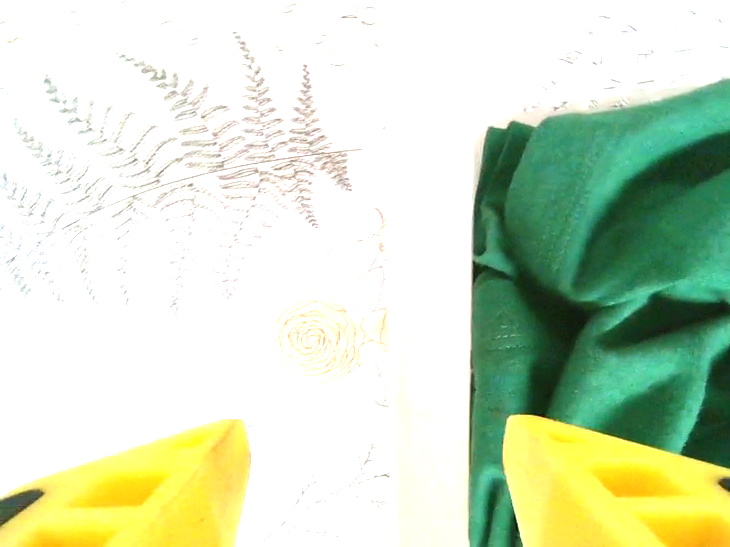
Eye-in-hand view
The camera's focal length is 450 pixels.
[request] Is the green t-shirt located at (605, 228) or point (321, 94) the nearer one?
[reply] the green t-shirt located at (605, 228)
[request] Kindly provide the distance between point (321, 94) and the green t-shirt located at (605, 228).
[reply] 110 mm
